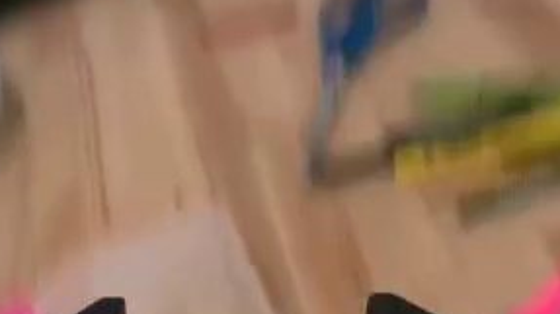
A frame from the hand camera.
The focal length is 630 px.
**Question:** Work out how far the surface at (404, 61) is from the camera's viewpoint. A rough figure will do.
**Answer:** 0.46 meters

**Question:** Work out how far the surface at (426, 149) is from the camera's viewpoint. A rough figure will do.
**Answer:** 0.41 meters

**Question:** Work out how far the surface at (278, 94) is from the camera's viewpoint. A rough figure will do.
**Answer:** 0.47 meters

